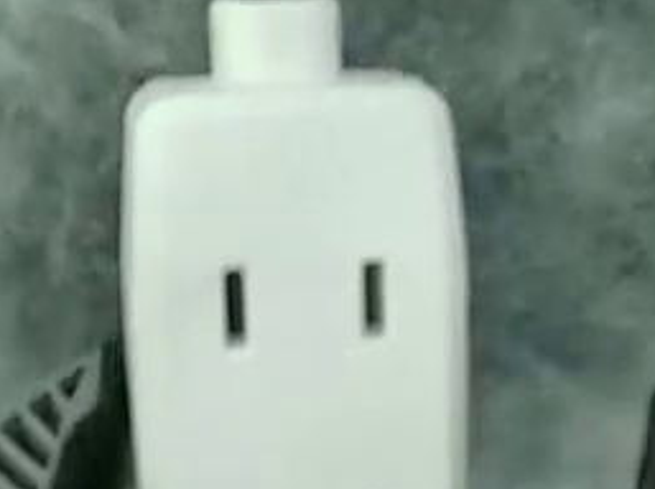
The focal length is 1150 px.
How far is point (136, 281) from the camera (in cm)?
9.7
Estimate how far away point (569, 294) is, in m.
0.123
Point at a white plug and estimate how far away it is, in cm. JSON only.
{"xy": [294, 243], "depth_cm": 9.7}
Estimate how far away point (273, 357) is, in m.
0.098
